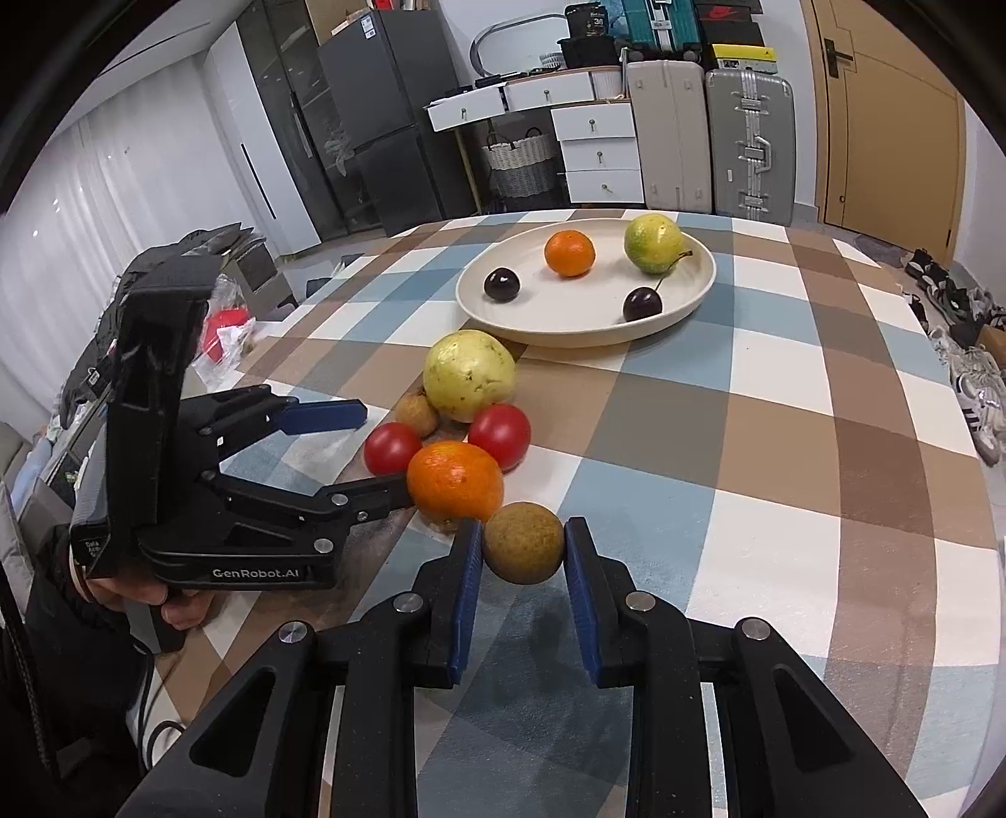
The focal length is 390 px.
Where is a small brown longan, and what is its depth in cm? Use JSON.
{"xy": [524, 543], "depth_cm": 11.7}
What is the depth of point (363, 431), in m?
0.267
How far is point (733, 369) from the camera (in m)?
0.229
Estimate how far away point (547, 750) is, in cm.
11.8
